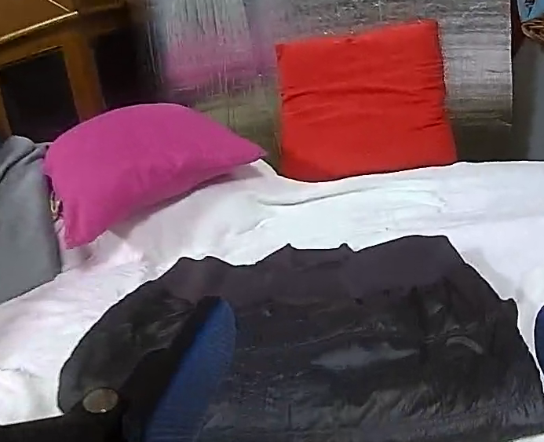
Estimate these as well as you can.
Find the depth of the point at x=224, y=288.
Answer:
67.1 centimetres
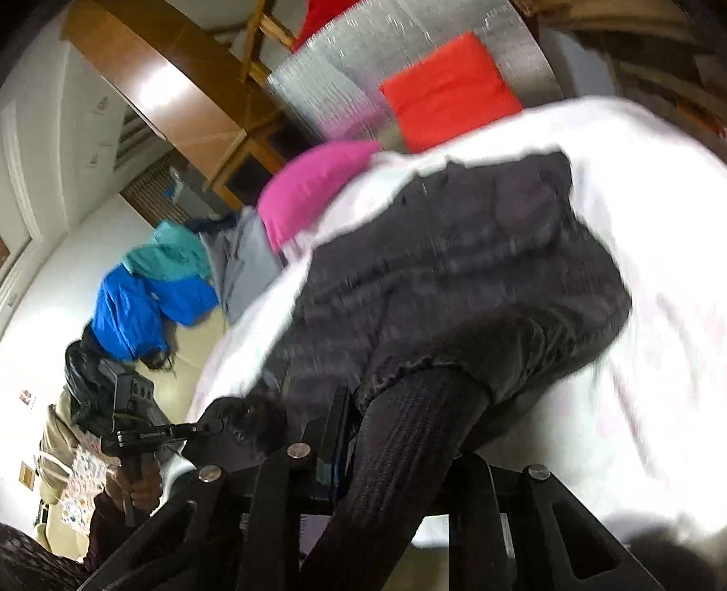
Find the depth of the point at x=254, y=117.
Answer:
102.1 centimetres
